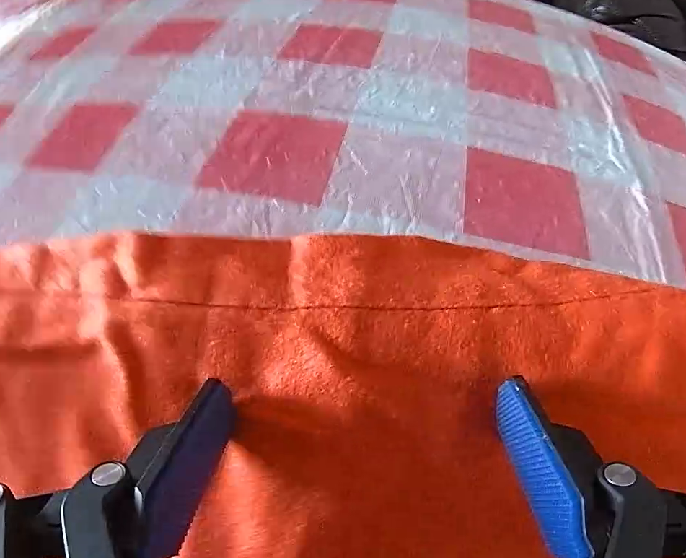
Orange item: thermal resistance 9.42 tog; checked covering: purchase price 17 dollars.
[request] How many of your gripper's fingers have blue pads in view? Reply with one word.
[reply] Two
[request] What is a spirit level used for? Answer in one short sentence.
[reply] A spirit level is used to check whether a surface is horizontal or vertical.
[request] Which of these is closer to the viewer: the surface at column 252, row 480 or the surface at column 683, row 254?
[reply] the surface at column 252, row 480
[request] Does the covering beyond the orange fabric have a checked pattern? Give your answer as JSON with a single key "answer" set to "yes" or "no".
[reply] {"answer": "yes"}
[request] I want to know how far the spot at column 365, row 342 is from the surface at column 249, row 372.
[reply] 3.3 centimetres
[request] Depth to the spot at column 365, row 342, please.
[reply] 12.1 centimetres
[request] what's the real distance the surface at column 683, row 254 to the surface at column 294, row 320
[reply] 18.3 centimetres
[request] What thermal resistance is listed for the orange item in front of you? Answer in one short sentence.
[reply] The orange item's thermal resistance is listed as 9.42 tog.
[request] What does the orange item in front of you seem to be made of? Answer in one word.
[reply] Fabric
